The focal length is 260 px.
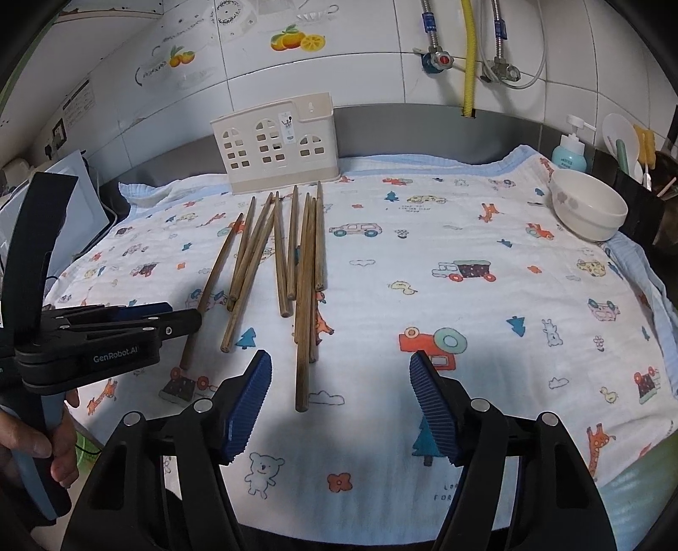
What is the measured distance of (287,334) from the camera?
18.5cm

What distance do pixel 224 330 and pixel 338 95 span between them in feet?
1.456

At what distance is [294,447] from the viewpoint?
123mm

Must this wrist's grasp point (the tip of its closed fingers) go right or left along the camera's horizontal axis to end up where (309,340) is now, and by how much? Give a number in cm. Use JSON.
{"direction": "left", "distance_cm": 2.1}

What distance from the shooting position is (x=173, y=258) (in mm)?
289

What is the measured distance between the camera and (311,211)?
31.2 cm

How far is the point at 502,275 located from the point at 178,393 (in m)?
0.279

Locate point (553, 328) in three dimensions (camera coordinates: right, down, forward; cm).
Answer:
(16.6, 3.1, 15.0)

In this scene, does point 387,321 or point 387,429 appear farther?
point 387,321

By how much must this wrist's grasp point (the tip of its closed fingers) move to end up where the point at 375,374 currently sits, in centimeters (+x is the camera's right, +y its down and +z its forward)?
(2.2, 1.6, 2.4)

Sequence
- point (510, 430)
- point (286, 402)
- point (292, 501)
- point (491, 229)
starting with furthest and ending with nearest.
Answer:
point (491, 229), point (286, 402), point (292, 501), point (510, 430)

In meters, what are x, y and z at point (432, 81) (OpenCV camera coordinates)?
(0.174, -0.384, 0.347)

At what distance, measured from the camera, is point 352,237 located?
0.870ft

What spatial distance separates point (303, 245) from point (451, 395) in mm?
206

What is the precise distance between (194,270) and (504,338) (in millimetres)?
303

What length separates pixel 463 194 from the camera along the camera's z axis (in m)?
0.315

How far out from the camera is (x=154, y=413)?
0.140 m

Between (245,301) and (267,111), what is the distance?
283 millimetres

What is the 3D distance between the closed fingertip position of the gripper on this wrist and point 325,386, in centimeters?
3.3

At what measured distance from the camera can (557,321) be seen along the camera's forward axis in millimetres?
153

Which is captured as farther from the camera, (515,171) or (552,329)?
(515,171)

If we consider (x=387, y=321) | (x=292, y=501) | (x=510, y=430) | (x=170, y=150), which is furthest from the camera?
(x=170, y=150)

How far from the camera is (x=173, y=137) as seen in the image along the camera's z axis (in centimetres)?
42.8

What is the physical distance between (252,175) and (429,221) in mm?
290

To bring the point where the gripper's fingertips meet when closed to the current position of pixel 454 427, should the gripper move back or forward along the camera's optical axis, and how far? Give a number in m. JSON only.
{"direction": "back", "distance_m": 0.063}

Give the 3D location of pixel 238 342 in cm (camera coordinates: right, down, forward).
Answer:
(-7.5, 4.1, 18.4)
